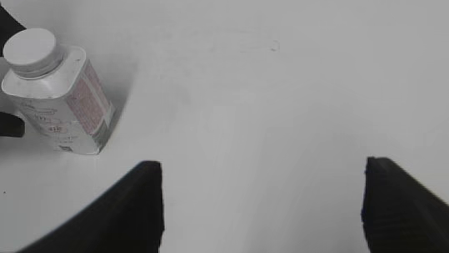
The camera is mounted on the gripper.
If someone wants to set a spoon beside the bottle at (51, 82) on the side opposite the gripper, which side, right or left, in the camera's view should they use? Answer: left
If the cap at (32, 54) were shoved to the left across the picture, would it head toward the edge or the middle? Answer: the edge
